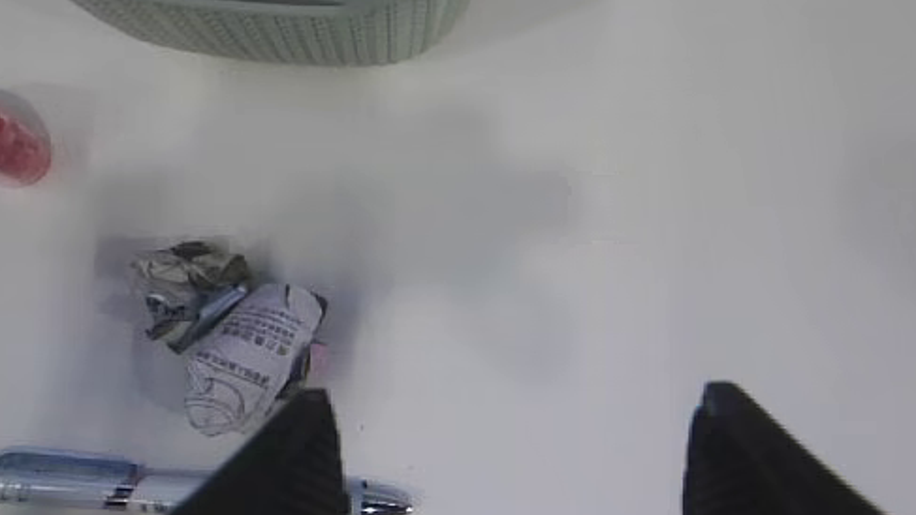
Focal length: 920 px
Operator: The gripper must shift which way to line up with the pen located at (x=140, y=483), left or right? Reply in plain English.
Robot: Left, that's it.
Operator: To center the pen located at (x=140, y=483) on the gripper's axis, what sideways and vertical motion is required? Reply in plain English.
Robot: It's 11.6 cm to the left and 12.7 cm down.
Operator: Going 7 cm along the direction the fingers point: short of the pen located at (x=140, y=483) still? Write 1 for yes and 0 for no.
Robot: 1
